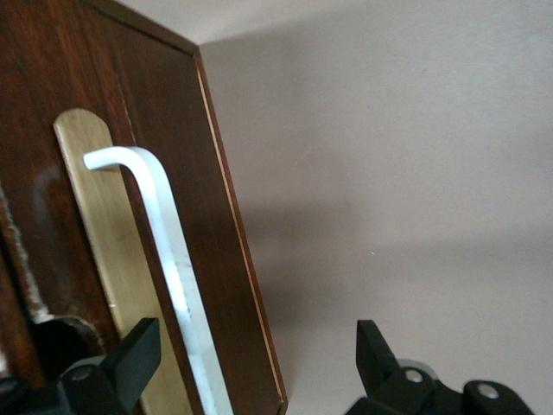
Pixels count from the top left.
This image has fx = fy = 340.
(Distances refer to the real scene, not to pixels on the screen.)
The segment joining the spot at pixel (x=448, y=256) and the spot at pixel (x=333, y=184) has a length of 107 mm.
From the lens, the spot at pixel (x=515, y=49) is about 226 mm away.
The estimated depth of the spot at pixel (x=404, y=329) from the camera is 284 mm.
